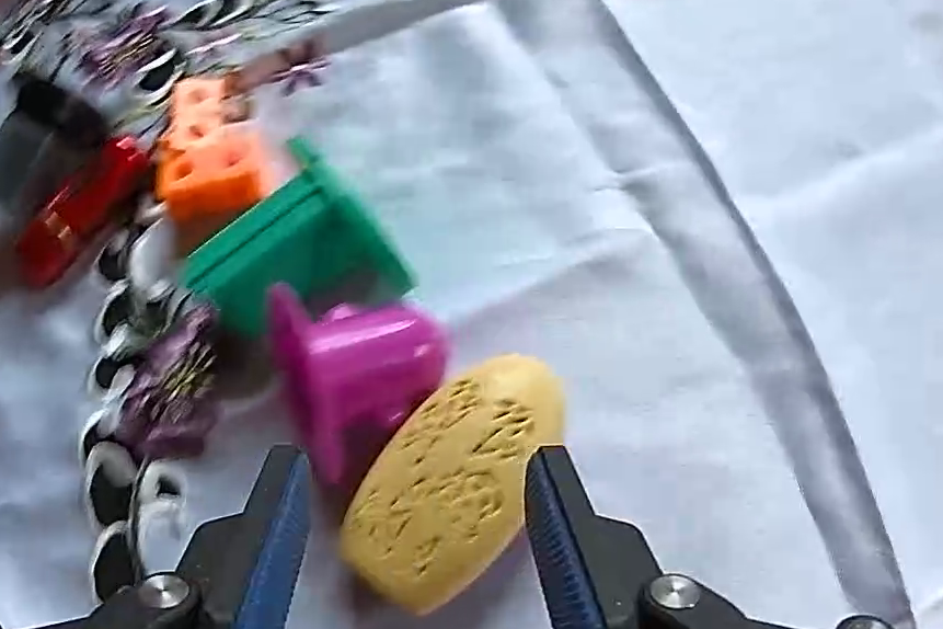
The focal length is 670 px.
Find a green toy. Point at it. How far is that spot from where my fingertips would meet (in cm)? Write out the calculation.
Where the fingertips would meet: pixel (422, 466), depth ≈ 12.9 cm
Green toy: pixel (307, 236), depth ≈ 20.4 cm
Ahead = object depth − fingertip depth = 20.4 − 12.9 = 7.5 cm
Right of the fingertips ≈ -3.5 cm
Down from the fingertips ≈ -5.0 cm
Distance = √(ahead² + right² + down²) = √(7.5² + (-3.5)² + (-5.0)²) = 9.7 cm
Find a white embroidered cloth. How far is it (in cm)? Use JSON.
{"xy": [774, 117], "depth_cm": 21.8}
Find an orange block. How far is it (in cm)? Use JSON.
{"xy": [215, 176], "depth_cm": 24.2}
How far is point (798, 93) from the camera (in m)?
0.221
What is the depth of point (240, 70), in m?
0.289
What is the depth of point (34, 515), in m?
0.207
